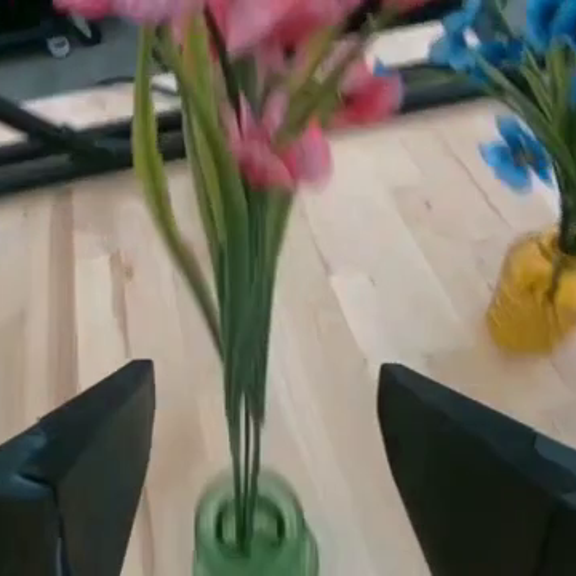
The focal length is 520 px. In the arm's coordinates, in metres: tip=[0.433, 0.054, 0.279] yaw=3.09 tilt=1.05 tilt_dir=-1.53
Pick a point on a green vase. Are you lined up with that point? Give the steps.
Green vase: pixel (252, 536)
Spot straight below the gripper: (300, 552)
Gap right in the image ≈ -0.021 m
Gap up in the image ≈ 0.007 m
Image right, in the arm's axes = (cos(yaw), sin(yaw)) = (cos(3.09), sin(3.09)) = (-0.999, 0.052)
Image up, in the arm's axes = (-sin(yaw), cos(yaw)) = (-0.052, -0.999)
Move = gap right * image right + gap up * image up = -0.021 * (-0.999, 0.052) + 0.007 * (-0.052, -0.999) = (0.021, -0.008) m
New position = tip + move = (0.433, 0.054) + (0.021, -0.008) = (0.454, 0.046) m
Distance to move = sqrt(0.021^2 + (-0.008)^2) = 0.022 m
Lined up (within 0.02 m)? 0.022 >= 0.02, so no
